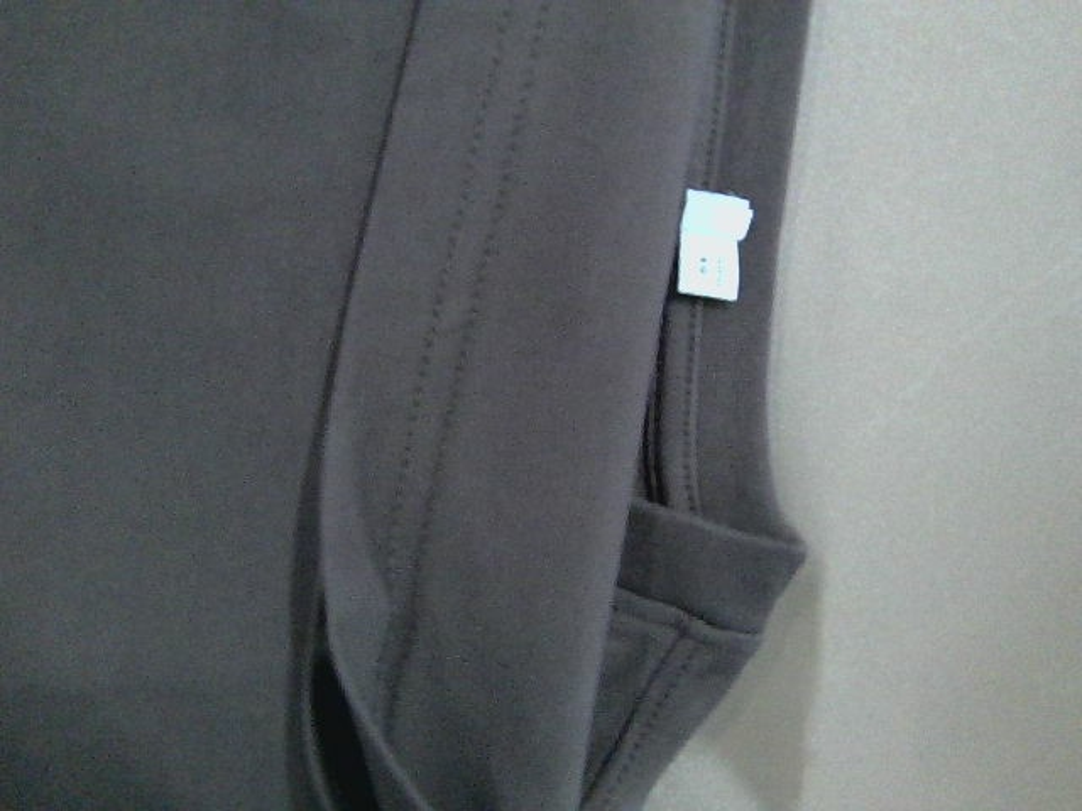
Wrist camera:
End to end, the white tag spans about 2 cm.
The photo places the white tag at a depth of 14 cm.
